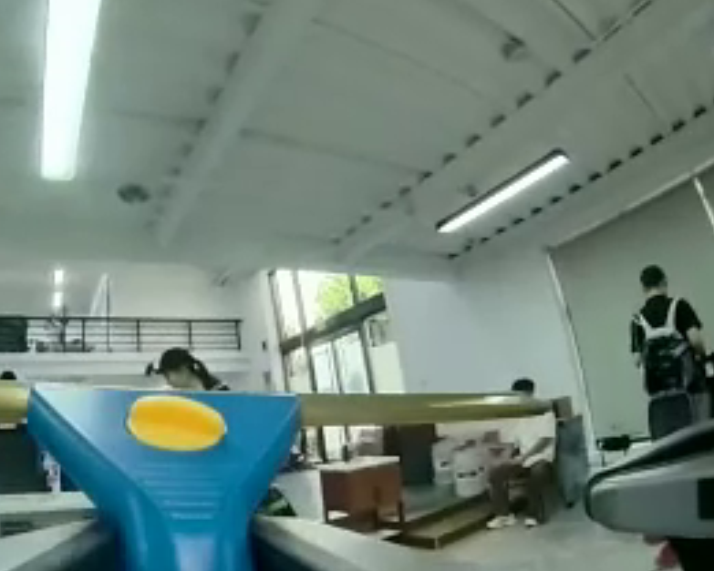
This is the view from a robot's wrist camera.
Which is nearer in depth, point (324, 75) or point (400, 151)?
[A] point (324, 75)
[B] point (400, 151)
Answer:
A
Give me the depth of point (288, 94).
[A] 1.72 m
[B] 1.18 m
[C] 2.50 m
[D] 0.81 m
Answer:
C
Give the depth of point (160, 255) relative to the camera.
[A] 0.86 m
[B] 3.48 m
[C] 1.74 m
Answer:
B
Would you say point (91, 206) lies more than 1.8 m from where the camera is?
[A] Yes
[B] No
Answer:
A
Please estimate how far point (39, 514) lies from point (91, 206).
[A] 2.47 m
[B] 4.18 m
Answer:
A
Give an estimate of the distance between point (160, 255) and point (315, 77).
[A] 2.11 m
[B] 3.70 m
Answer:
A
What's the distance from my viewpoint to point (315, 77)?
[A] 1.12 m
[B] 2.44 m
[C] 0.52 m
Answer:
B
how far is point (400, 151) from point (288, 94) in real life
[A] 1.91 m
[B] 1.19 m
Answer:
B
